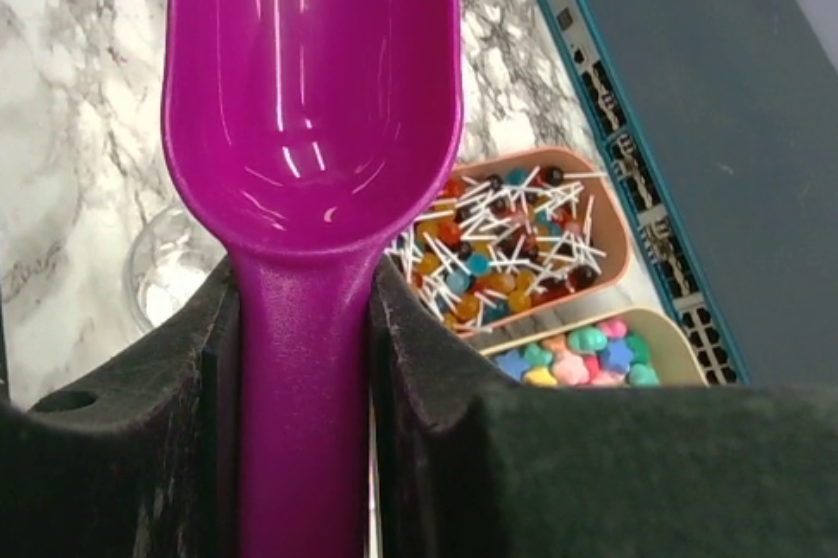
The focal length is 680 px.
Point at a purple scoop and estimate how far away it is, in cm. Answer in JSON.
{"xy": [312, 95], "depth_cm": 15.1}
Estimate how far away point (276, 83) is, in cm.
15.1
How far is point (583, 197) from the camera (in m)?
0.48
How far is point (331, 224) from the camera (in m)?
0.13
